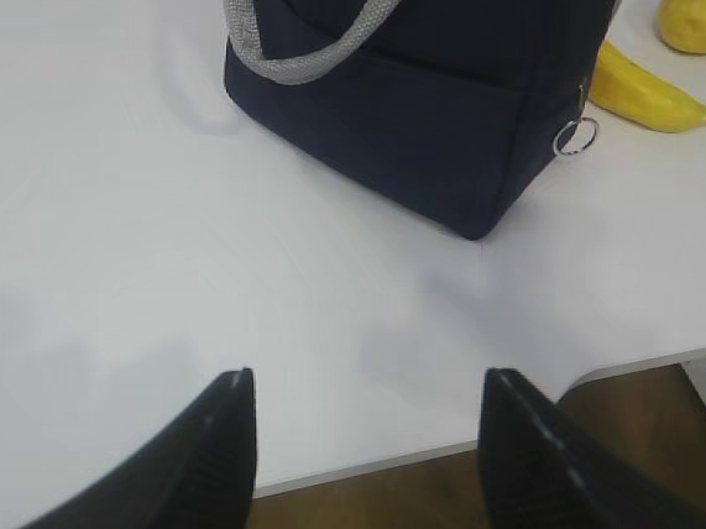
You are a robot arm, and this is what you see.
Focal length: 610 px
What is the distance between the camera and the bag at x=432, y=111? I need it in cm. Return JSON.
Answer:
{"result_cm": 30.2}
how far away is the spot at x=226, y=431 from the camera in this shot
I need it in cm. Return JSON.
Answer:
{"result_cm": 10.1}
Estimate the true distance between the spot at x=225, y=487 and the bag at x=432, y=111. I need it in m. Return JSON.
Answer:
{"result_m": 0.239}
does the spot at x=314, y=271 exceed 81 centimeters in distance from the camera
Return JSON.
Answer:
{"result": false}
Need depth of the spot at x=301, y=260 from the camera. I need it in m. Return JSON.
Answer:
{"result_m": 0.342}
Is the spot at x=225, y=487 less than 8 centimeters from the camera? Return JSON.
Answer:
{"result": false}
